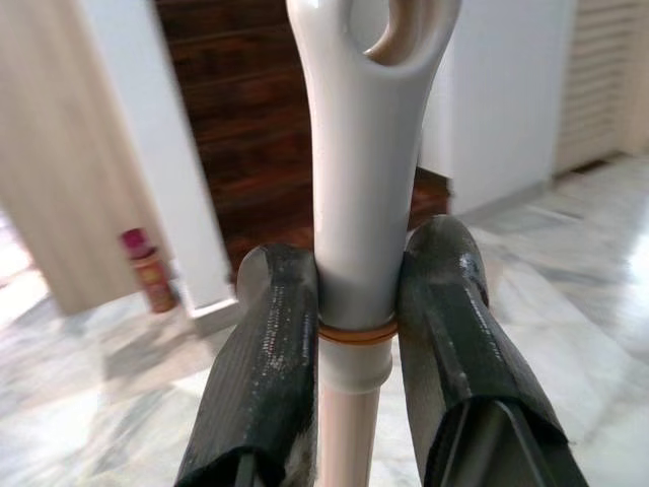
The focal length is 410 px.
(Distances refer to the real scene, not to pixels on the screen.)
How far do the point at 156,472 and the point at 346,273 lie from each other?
107.5cm

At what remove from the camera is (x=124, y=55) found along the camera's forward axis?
0.94m

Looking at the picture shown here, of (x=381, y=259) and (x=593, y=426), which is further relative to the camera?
(x=593, y=426)

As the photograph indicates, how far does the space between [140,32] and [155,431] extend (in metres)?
0.95

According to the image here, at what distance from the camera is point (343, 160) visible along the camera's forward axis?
76 mm

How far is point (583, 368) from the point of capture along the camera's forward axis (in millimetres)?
1008

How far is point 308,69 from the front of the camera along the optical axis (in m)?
0.07

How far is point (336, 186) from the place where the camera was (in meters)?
0.08

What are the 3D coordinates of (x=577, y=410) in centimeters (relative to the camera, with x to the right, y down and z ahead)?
(55.6, 37.6, 91.8)

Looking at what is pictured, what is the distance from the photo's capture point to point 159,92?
3.265ft

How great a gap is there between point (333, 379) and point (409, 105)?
0.220 ft

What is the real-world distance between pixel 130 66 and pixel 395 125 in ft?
3.50

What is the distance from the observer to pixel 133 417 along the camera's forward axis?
1.08 meters

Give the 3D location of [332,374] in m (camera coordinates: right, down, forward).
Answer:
(0.001, 0.033, 0.102)

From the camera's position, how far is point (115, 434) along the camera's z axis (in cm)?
104.5

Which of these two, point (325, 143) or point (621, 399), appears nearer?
point (325, 143)

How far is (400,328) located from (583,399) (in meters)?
1.07

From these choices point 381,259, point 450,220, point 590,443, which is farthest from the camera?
point 590,443

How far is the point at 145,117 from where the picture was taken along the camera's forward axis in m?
1.00

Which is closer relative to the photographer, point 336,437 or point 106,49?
point 336,437

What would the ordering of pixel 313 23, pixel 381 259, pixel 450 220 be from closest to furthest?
pixel 313 23 → pixel 381 259 → pixel 450 220

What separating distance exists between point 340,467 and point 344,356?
54mm

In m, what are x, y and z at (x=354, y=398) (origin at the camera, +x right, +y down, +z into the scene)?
(0.007, 0.043, 0.113)
